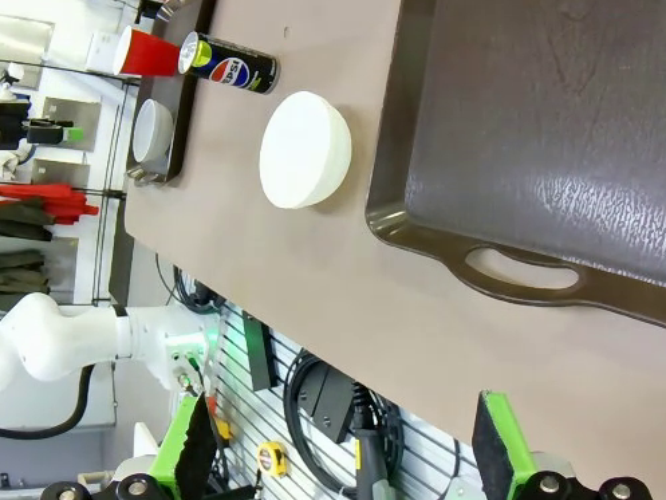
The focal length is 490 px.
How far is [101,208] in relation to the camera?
159.63 inches

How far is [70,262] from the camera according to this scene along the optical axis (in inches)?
157.42

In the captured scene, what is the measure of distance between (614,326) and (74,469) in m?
5.689

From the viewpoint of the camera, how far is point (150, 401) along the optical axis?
3696 mm

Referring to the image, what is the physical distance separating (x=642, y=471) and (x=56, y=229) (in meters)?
4.511

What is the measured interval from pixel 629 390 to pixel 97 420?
208.41 inches

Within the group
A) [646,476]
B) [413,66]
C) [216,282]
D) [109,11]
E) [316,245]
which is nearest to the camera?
[646,476]

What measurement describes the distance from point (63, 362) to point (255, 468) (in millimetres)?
411

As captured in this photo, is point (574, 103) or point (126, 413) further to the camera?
point (126, 413)

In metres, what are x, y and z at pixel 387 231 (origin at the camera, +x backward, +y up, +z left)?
(-0.391, 0.015, -0.044)

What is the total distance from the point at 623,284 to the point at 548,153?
10.2 centimetres

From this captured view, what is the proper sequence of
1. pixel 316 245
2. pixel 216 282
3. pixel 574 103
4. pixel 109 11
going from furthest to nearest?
pixel 109 11, pixel 216 282, pixel 316 245, pixel 574 103

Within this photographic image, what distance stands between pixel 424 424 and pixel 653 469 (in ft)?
1.152

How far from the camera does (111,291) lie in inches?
167.92

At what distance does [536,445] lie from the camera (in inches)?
11.61

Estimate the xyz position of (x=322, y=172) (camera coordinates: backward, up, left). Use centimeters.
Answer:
(-42.1, 6.8, 0.9)

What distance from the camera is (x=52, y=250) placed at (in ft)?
12.726

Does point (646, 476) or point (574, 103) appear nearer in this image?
point (646, 476)

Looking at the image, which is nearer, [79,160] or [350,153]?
[350,153]

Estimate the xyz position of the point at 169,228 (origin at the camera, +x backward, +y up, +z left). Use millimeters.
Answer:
(-823, 39, 287)

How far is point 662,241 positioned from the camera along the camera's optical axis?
0.239 metres

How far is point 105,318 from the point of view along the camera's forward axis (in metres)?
0.907

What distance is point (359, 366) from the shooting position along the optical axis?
437mm
